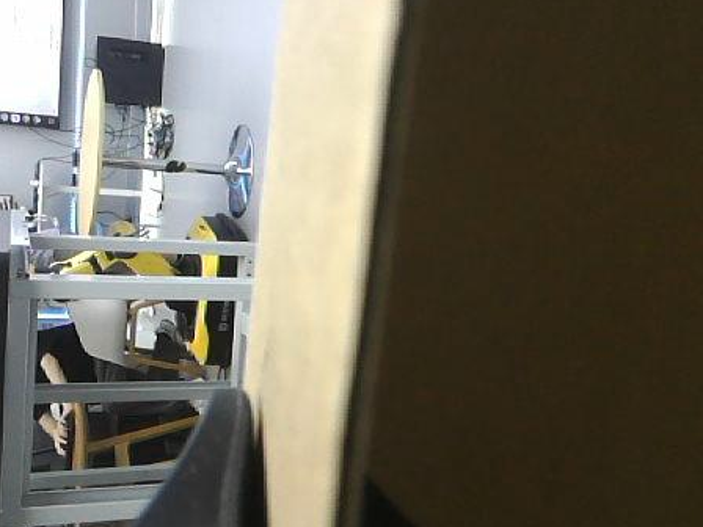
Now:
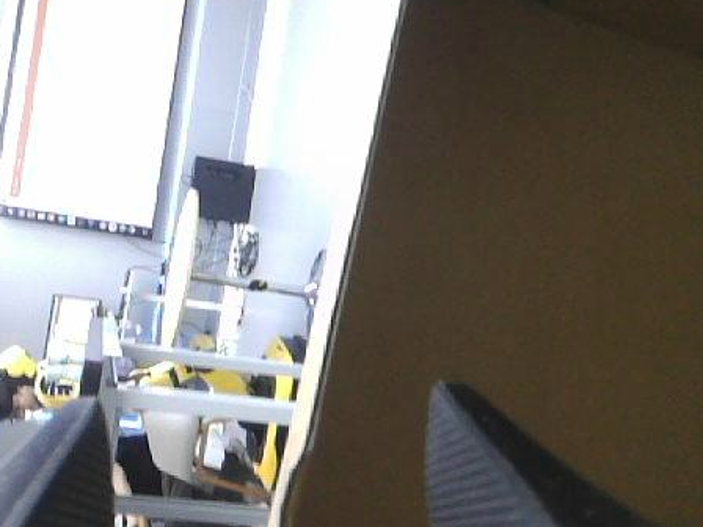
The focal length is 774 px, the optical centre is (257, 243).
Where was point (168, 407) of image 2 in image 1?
[93, 294]
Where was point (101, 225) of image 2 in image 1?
[2, 116]
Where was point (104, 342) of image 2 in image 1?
[12, 233]
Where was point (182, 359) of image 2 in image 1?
[103, 246]
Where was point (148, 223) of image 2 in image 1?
[53, 111]
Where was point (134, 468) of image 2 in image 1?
[66, 357]
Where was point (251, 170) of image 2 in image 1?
[159, 48]
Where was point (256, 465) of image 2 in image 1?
[188, 342]
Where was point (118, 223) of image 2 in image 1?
[21, 113]
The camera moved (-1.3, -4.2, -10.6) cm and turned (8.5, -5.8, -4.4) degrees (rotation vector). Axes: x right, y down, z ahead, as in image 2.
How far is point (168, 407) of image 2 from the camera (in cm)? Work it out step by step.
In image 1: (93, 294)
Lens distortion: small
Corrected for the turn = (93, 294) rotated by (-8.5, 5.8, 4.4) degrees = (163, 400)
Parallax in y = 400 - 407 = -7 px, too small to triangulate
Depth by eye ~ 214.6 cm
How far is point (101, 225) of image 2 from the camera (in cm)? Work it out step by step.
In image 1: (2, 116)
Lens distortion: small
Corrected for the turn = (2, 116) rotated by (-8.5, 5.8, 4.4) degrees = (95, 218)
Parallax in y = 218 - 225 = -7 px, too small to triangulate
Depth by eye ~ 687.6 cm
